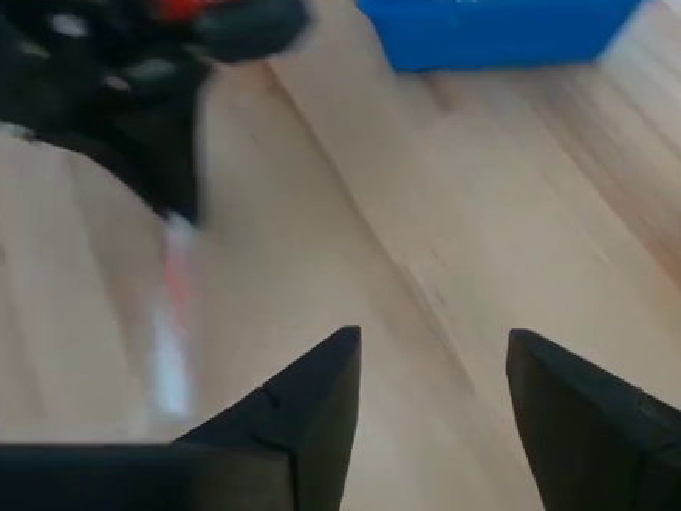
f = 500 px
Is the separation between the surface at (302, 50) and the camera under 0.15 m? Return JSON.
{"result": false}
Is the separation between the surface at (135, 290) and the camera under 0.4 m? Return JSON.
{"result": true}
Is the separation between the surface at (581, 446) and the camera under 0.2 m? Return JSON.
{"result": true}
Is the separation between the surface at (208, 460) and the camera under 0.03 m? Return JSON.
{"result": false}
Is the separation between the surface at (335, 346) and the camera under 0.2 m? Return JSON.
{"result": true}
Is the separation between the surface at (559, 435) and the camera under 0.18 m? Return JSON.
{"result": true}
